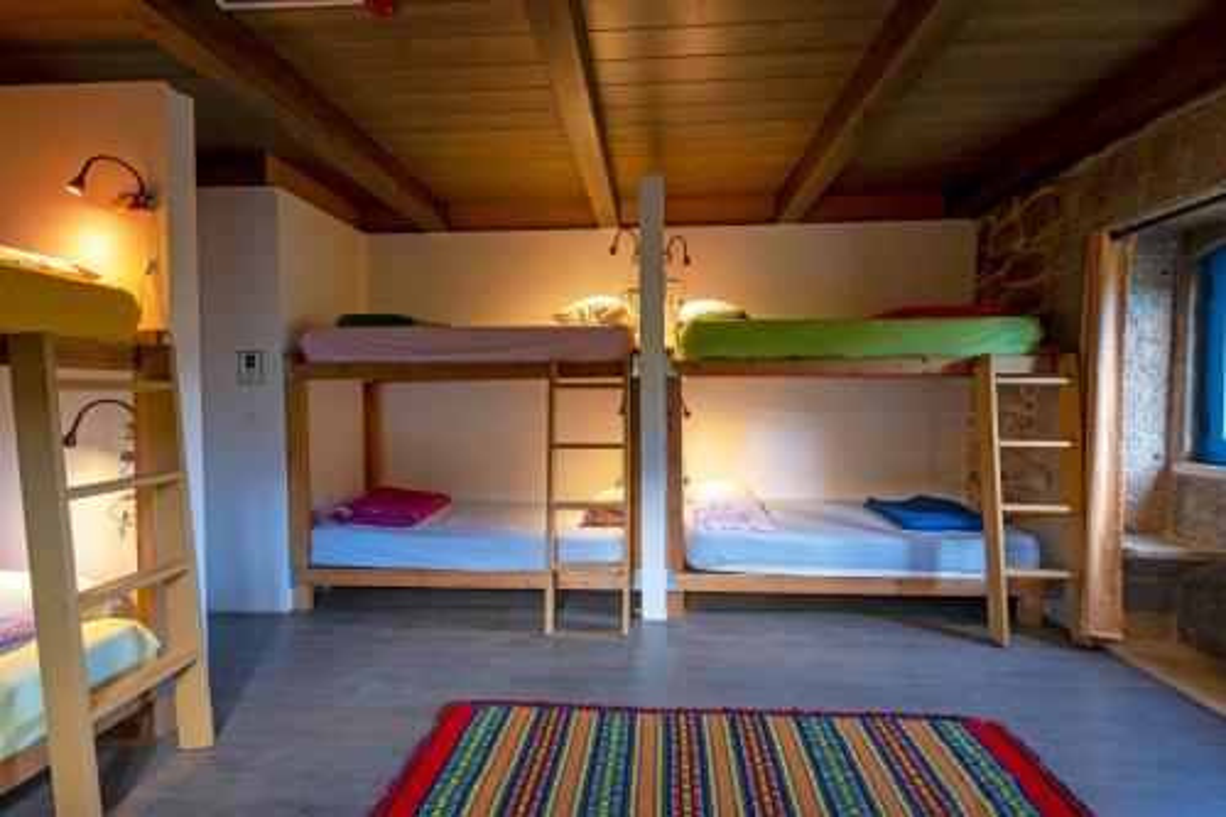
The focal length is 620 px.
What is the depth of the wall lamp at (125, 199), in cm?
234.1
